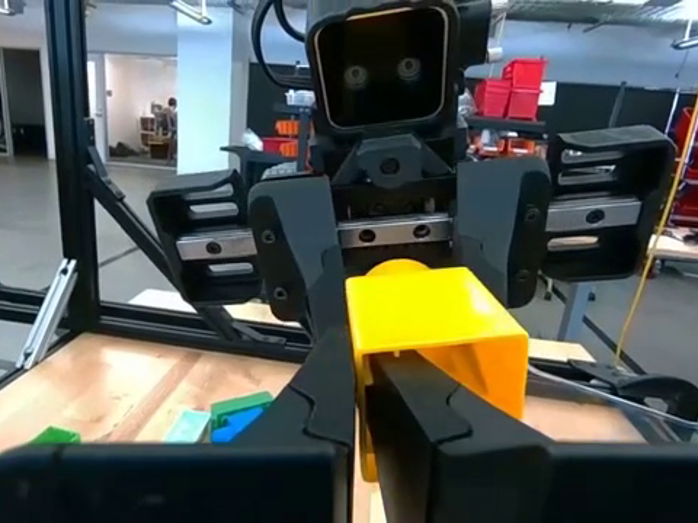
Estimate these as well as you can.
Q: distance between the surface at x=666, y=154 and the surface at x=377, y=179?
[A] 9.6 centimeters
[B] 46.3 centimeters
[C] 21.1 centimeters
A
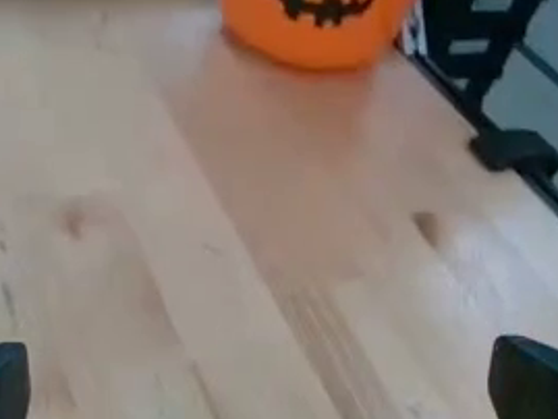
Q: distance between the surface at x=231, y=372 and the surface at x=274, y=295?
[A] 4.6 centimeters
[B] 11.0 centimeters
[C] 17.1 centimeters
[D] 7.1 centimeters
A
